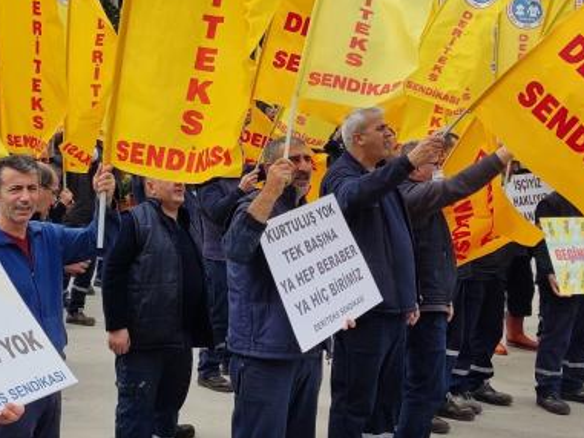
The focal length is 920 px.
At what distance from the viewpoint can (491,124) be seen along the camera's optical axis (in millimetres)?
4759

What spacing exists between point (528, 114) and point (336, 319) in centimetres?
139

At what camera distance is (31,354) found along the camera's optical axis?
340 cm

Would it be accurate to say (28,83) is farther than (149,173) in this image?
Yes

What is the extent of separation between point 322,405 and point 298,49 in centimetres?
289

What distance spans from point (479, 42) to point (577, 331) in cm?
268

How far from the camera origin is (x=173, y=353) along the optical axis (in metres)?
5.37

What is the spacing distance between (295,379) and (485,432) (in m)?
3.30

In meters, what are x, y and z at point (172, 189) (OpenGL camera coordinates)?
(-0.69, 0.17, -5.24)

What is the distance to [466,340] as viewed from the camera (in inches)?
308

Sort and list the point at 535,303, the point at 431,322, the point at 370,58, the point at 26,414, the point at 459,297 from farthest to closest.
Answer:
1. the point at 535,303
2. the point at 459,297
3. the point at 431,322
4. the point at 370,58
5. the point at 26,414

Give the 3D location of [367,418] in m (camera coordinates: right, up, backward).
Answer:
(0.42, -1.14, -5.38)

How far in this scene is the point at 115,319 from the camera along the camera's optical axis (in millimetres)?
5095

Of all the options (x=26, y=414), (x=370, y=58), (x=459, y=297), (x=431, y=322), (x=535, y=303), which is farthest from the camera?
(x=535, y=303)

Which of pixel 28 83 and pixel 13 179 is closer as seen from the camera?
pixel 13 179

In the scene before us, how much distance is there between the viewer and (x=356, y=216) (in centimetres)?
512

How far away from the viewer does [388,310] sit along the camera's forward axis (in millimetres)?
5160

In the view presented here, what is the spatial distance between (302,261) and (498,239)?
297 cm

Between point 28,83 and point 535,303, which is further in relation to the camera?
point 535,303

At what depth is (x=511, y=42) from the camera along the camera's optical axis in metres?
9.93

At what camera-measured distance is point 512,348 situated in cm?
1001

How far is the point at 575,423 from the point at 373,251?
11.1 feet

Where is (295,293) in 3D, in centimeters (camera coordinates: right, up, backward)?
(1, -35, -434)
